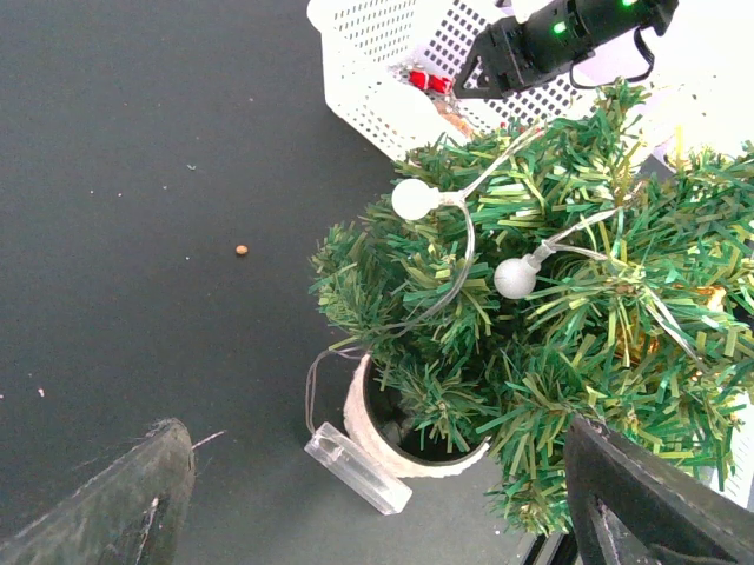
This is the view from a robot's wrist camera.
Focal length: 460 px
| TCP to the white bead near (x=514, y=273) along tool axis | 8 centimeters. |
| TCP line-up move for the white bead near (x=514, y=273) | Right 5 centimeters, up 0 centimeters. |
